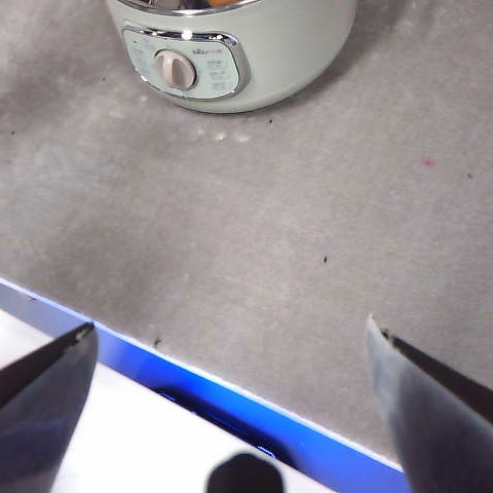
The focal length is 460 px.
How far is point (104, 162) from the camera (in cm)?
49.3
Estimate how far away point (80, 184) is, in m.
0.487
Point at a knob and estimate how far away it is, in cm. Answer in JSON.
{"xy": [177, 71], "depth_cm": 40.8}
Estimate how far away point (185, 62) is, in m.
0.399
